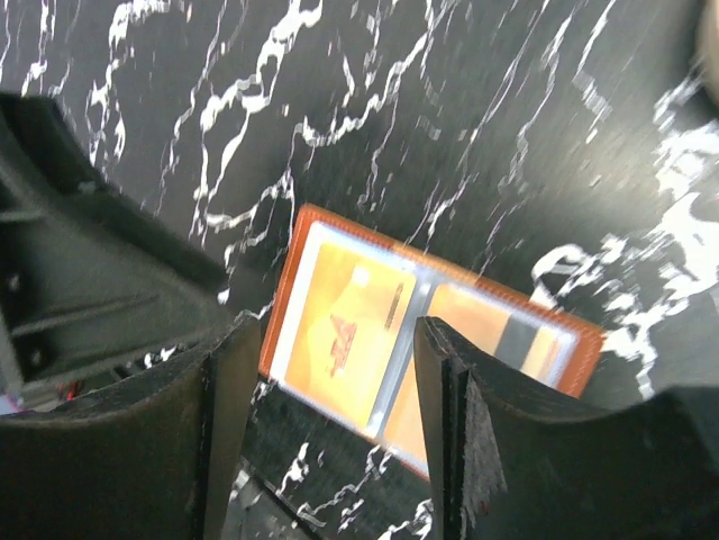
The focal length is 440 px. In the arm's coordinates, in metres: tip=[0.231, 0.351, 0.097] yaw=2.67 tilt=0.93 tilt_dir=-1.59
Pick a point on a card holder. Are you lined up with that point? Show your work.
Card holder: pixel (355, 287)
Going straight down, the gripper lands at: (411, 300)
Error right in the image ≈ -0.030 m
Error up in the image ≈ 0.005 m
Image right, in the arm's axes = (cos(yaw), sin(yaw)) = (cos(2.67), sin(2.67)) = (-0.891, 0.454)
Image up, in the arm's axes = (-sin(yaw), cos(yaw)) = (-0.454, -0.891)
Move = error right * image right + error up * image up = -0.030 * (-0.891, 0.454) + 0.005 * (-0.454, -0.891) = (0.024, -0.018) m
New position = tip + move = (0.231, 0.351) + (0.024, -0.018) = (0.255, 0.333) m
Distance to move = sqrt(0.024^2 + (-0.018)^2) = 0.030 m
Lined up (within 0.02 m)? 0.030 >= 0.02, so no
